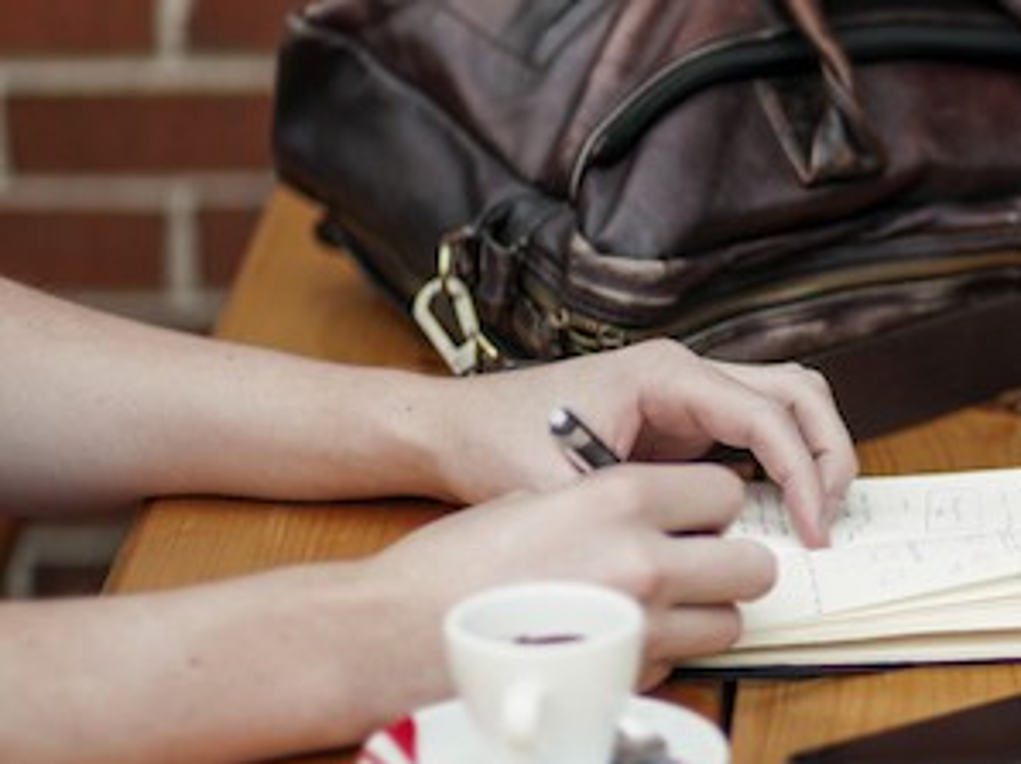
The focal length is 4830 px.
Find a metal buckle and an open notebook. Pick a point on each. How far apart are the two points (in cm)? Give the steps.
Metal buckle: at (460, 313), depth: about 194.2 cm
Open notebook: at (909, 577), depth: about 168.7 cm
Gap in the image plane: about 21.0 cm
Depth gap = 194.2 - 168.7 = 25.5 cm
Total distance = sqrt(gap in the image plane^2 + depth gap^2) = sqrt(21.0^2 + 25.5^2) = 33.0 cm
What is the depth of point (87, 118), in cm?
270.1
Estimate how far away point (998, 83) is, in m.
2.022
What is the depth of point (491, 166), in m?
1.965
